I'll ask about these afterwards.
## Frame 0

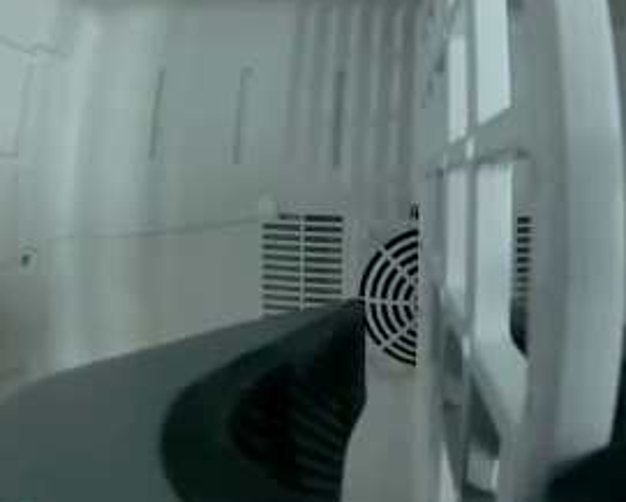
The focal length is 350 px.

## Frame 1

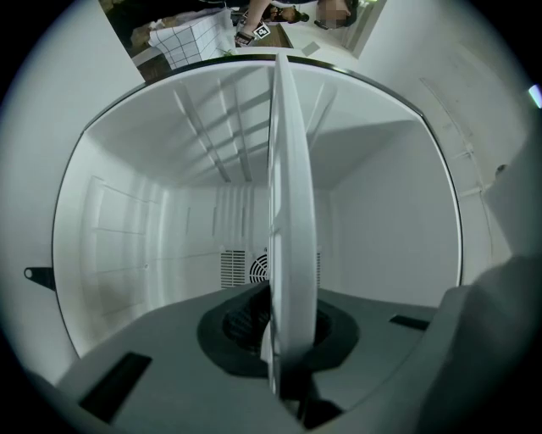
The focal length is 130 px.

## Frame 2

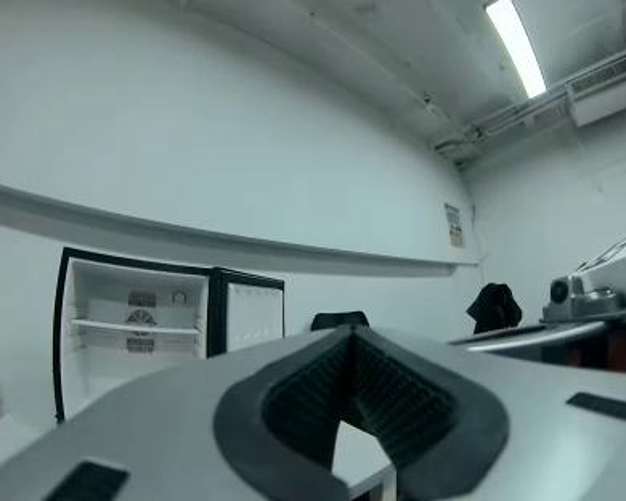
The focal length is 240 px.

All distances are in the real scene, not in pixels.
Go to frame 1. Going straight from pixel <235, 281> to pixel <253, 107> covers 26 cm.
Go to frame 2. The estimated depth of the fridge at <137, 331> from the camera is 71 cm.
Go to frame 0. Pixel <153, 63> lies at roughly 20 cm from the camera.
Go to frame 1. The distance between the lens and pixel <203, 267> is 22 cm.
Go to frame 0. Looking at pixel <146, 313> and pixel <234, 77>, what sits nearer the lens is pixel <234, 77>.
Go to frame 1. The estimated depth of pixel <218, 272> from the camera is 22 cm.
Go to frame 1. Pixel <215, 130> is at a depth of 11 cm.
